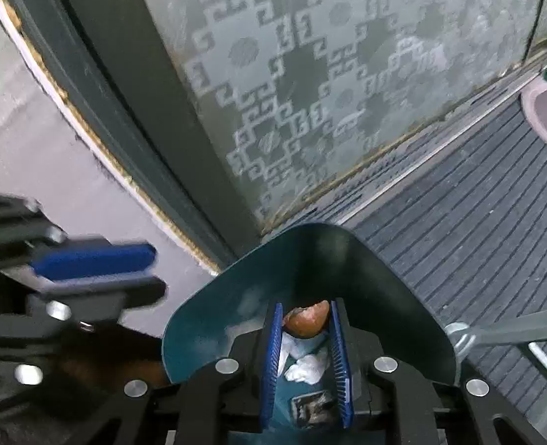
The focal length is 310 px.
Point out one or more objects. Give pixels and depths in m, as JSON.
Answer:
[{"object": "brown scrap", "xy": [306, 317], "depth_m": 0.116}, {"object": "teal bin", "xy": [375, 271], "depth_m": 0.277}]

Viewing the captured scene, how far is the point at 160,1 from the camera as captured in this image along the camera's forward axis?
16.3cm

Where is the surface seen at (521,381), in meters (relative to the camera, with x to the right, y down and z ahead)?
(0.453, 0.299, 0.363)

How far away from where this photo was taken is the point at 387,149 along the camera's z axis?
0.49 m

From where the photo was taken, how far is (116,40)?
162 mm

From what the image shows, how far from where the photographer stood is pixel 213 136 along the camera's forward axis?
11.32 inches

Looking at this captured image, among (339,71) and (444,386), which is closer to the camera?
(444,386)

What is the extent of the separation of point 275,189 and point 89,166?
0.855 feet

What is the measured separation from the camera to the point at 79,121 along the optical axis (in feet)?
0.55

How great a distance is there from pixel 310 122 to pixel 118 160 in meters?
0.22

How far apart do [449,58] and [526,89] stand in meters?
0.62

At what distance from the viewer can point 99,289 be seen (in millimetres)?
103

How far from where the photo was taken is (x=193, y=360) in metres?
0.29

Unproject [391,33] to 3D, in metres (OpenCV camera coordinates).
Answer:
(0.138, -0.233, 0.299)

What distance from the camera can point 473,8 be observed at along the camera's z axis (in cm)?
31.9

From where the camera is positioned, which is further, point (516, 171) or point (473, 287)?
point (516, 171)

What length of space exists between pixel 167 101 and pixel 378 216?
48.2 cm

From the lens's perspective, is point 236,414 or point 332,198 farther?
point 332,198
